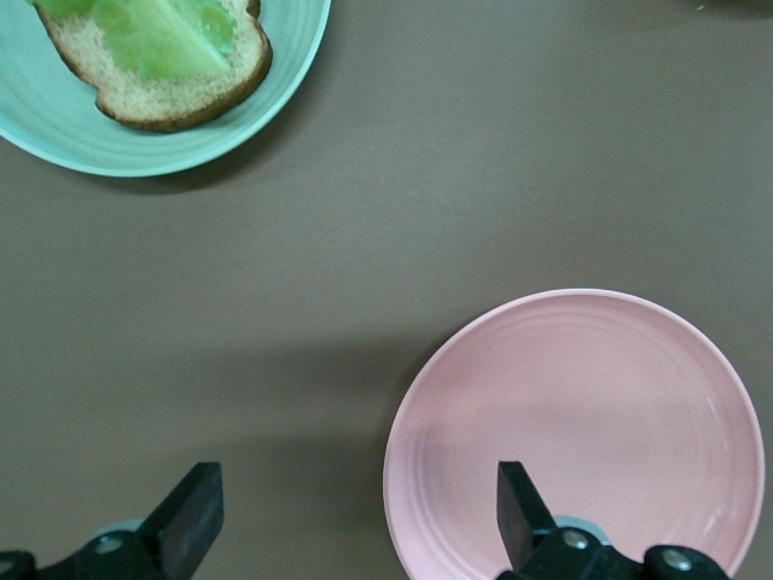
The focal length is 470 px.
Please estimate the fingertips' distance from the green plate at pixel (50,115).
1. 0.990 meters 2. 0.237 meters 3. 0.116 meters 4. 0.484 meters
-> 2
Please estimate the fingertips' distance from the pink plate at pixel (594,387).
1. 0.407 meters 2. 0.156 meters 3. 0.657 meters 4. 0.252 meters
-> 2
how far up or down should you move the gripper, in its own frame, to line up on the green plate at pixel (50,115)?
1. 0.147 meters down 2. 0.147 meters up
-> 2
